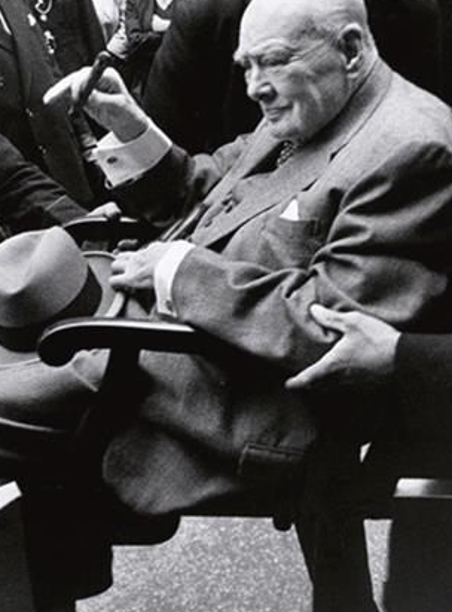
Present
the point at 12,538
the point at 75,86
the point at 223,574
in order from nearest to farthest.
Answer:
the point at 12,538 → the point at 75,86 → the point at 223,574

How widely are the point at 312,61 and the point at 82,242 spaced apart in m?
0.86

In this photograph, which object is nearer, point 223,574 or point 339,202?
point 339,202

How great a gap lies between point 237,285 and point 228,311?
0.04m

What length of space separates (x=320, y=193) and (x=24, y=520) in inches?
25.6

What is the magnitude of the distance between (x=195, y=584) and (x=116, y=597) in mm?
185

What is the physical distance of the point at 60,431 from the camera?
5.47ft

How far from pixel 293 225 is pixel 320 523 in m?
0.45

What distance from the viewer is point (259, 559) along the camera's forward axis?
266 cm

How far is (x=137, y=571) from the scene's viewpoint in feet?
8.85

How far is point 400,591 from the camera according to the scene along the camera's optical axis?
2.19 metres

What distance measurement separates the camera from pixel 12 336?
173 centimetres

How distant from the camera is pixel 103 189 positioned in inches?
147

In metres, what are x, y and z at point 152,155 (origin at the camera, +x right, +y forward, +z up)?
(-0.14, 2.16, 0.29)

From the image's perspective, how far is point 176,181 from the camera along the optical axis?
7.21ft

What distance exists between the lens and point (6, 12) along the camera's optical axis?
10.9 ft

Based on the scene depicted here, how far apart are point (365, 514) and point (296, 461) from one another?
186 millimetres

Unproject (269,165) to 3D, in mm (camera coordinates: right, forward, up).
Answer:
(79, 2011, 254)

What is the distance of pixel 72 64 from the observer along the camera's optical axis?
3903mm

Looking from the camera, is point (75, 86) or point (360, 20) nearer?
point (360, 20)

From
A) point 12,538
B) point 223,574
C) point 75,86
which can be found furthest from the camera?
point 223,574

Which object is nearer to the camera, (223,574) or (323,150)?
(323,150)

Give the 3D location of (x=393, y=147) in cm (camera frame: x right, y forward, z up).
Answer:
(24, 160, 23)
